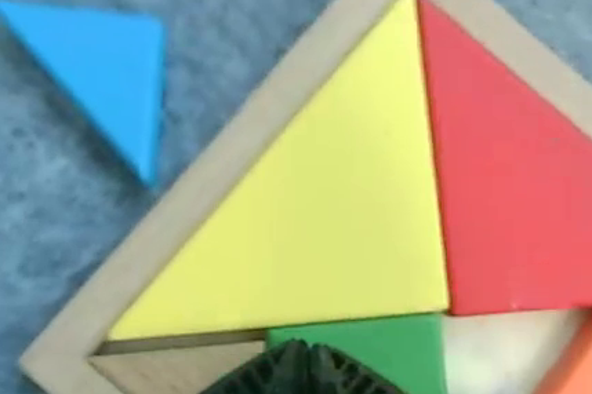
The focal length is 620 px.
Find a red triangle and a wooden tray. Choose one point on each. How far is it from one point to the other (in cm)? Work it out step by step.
Red triangle: at (536, 188), depth ≈ 13.0 cm
Wooden tray: at (64, 358), depth ≈ 12.0 cm
Gap in the image plane ≈ 10.0 cm
Depth gap = 13.0 - 12.0 = 1.0 cm
Straight-line distance = √(gap in the image plane² + depth gap²) = √(10.0² + 1.0²) = 10.0 cm
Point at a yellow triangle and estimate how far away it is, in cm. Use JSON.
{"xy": [316, 216], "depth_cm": 12.5}
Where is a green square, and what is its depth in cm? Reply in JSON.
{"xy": [402, 351], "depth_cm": 12.5}
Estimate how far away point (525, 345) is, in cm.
13.4
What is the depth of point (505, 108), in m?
0.131
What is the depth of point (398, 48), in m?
0.130
